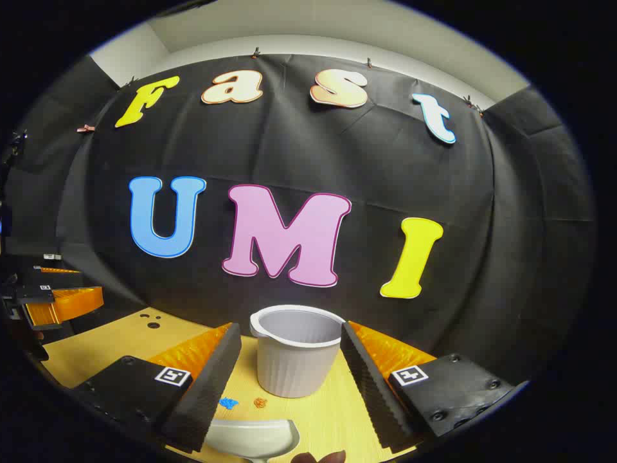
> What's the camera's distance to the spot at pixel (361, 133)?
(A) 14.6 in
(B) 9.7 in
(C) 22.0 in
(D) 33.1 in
(C) 22.0 in
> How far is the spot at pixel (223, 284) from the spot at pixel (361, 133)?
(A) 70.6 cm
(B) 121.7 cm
(A) 70.6 cm
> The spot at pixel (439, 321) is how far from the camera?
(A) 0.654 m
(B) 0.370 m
(A) 0.654 m
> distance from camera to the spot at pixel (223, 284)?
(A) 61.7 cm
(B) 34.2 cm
(A) 61.7 cm
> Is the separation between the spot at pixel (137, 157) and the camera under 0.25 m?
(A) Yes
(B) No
(B) No
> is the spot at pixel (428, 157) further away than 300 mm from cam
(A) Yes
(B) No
(A) Yes
